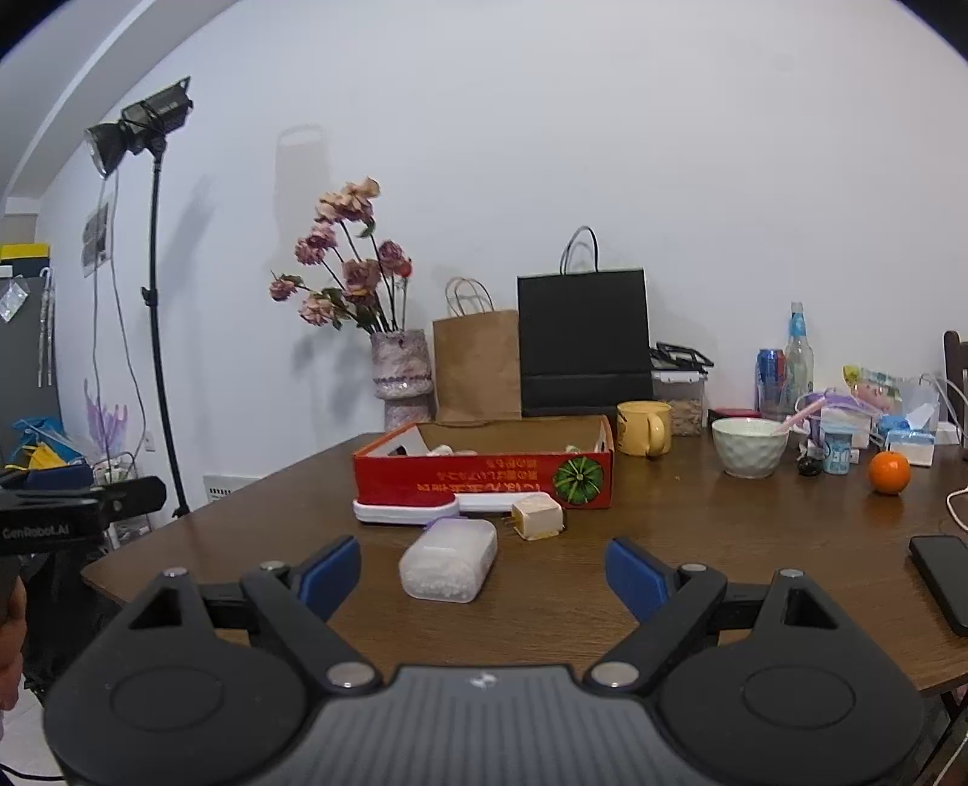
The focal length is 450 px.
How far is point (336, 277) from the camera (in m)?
1.070
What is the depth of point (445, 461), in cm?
54.6
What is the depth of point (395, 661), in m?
0.281
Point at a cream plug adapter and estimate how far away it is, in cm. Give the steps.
Pixel: (537, 516)
Edges: (513, 521), (563, 511)
Size in the image = √((563 - 513)² + (521 - 511)²) = 51 px
Physical size ≈ 5.3 cm
Depth = focal length · physical size / size in the image = 450 · 5.3 / 51 = 46.8 cm
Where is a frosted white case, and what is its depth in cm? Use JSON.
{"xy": [449, 561], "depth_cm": 35.5}
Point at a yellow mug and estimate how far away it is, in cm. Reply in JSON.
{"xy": [645, 428], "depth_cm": 70.6}
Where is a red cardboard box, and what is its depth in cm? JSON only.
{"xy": [484, 478], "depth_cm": 54.1}
